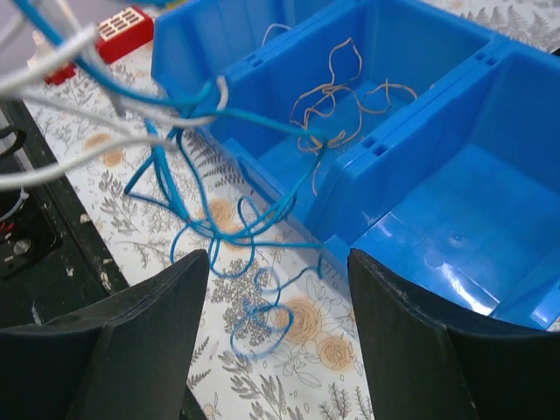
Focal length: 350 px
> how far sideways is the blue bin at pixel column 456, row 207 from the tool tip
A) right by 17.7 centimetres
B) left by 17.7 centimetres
A
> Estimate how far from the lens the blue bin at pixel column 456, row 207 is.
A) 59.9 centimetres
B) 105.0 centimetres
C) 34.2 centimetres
C
